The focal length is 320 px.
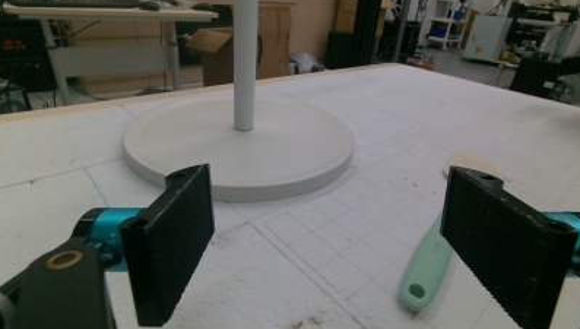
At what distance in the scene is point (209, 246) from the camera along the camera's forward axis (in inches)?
7.17

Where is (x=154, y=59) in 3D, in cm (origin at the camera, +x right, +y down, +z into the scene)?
(-78.7, -61.0, 185.7)

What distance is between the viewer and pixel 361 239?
0.196 m

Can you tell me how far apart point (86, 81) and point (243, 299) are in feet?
7.729

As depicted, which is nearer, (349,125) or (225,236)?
(225,236)

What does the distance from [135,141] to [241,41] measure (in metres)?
0.122

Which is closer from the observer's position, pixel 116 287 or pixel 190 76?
pixel 116 287

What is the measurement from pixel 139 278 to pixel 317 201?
170 millimetres

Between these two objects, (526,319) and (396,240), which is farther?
(396,240)

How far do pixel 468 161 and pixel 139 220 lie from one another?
311mm

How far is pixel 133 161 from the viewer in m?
0.243

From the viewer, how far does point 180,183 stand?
3.48 inches

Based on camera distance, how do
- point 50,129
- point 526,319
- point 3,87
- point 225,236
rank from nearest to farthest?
point 526,319
point 225,236
point 50,129
point 3,87

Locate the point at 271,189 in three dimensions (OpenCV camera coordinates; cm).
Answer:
(-1.3, 1.8, 22.4)

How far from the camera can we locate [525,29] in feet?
11.007

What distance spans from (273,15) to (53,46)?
3.774ft

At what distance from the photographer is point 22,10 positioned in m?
1.317

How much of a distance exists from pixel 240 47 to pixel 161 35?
2059 millimetres

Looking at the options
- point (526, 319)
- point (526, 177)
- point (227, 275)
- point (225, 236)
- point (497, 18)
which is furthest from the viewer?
point (497, 18)

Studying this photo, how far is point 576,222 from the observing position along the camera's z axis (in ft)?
0.241

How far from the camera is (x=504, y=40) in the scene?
3473 mm

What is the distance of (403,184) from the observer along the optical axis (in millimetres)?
257

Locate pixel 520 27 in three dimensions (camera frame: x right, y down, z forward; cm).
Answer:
(250.8, -149.2, 337.8)
